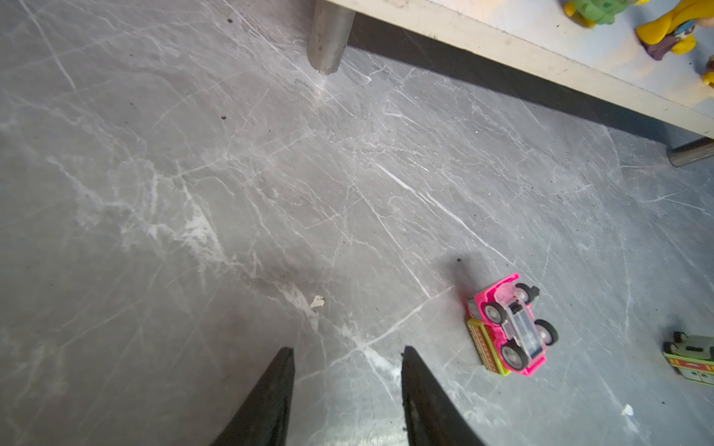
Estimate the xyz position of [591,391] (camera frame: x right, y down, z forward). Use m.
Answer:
(0.175, 0.117, 0.180)

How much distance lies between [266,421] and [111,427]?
0.275 ft

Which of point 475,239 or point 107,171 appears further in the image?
point 475,239

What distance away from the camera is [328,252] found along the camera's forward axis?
14.4cm

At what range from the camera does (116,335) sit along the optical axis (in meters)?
0.106

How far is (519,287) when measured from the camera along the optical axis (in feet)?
0.473

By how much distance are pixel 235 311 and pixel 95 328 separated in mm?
54

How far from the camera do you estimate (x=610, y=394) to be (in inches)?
7.27

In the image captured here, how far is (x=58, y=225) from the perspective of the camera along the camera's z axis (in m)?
0.109

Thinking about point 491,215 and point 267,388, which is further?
point 491,215

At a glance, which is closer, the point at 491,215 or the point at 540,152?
the point at 491,215

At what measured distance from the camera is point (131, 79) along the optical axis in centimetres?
13.4

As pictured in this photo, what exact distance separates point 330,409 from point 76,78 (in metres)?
0.201

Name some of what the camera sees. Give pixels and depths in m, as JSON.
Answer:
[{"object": "pink car", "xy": [510, 332], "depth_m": 0.136}]

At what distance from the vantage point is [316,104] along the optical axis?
16.7 cm

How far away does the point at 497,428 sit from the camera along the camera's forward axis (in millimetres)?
150

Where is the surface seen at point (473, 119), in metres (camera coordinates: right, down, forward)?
(0.108, -0.080, 0.215)

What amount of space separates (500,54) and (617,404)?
0.248 m
